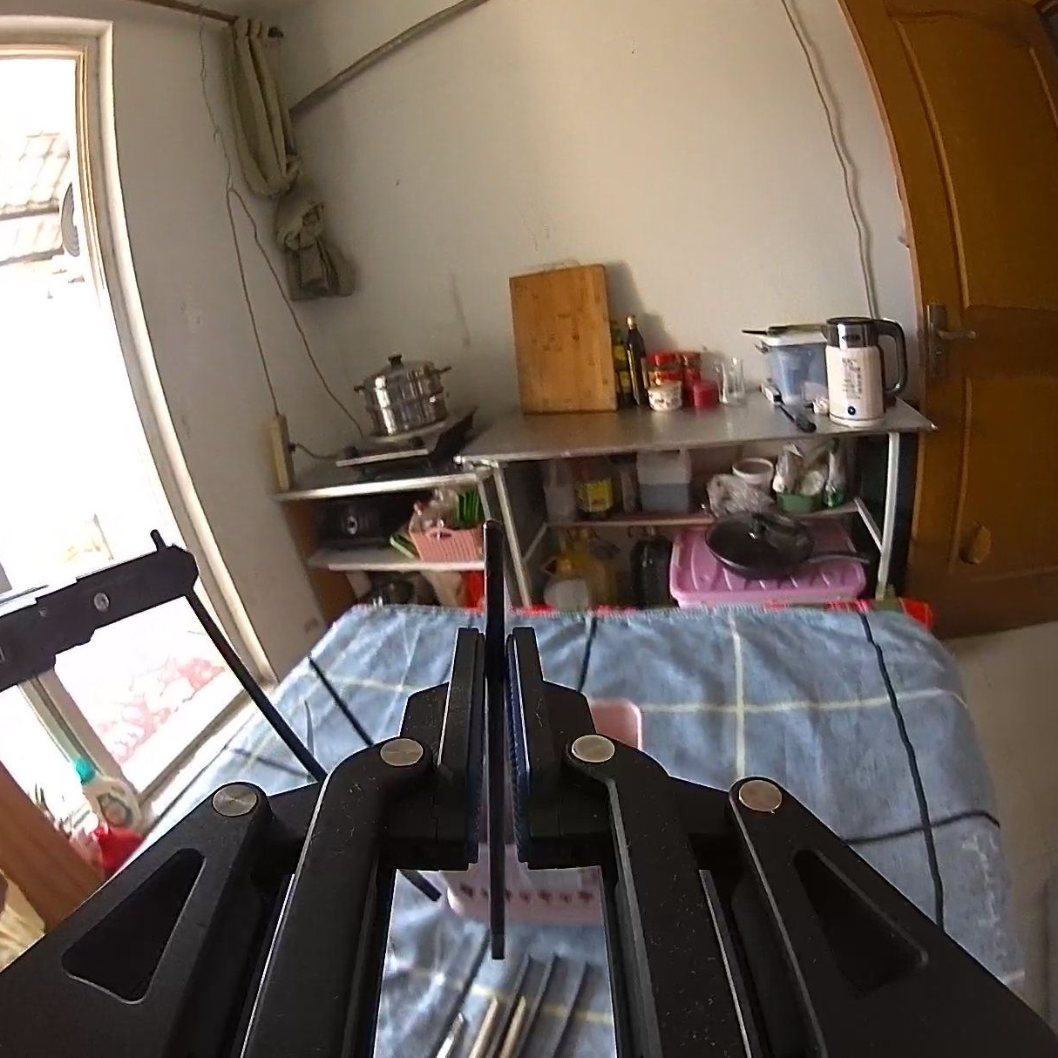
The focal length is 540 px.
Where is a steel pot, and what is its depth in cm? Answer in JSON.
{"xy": [403, 395], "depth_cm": 151.2}
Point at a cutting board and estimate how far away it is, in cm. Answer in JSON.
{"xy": [558, 308], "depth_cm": 153.0}
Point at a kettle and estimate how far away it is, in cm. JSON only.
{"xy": [857, 387], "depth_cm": 95.6}
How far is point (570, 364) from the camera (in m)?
1.568
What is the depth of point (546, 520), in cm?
169.1
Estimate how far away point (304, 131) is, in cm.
154.8
